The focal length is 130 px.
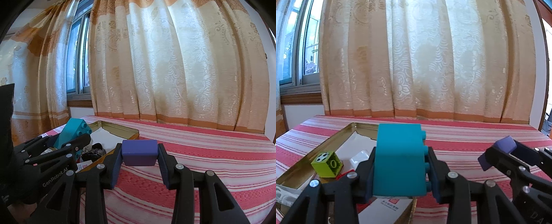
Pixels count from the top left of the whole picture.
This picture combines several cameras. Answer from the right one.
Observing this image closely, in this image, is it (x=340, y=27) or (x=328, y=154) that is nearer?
(x=328, y=154)

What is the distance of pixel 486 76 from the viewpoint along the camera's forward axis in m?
0.485

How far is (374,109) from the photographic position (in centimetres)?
51.7

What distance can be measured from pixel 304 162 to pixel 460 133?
0.438 m

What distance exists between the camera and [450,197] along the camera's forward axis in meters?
0.065

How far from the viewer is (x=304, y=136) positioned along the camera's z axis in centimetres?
31.1

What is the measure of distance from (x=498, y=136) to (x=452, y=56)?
0.344 metres

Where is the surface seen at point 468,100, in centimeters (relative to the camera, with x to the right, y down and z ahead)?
(23.3, -5.1, 51.7)

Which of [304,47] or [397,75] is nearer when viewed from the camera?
[397,75]

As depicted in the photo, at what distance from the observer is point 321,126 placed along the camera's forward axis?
1.314ft

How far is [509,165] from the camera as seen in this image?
8.8 centimetres

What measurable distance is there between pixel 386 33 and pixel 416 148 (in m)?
0.468

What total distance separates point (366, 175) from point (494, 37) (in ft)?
2.115

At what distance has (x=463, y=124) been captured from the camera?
0.511 meters

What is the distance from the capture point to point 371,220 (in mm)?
102

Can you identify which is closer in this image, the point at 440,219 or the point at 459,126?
the point at 440,219

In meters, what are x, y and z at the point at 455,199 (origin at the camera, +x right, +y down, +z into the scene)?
(0.023, 0.047, 0.057)
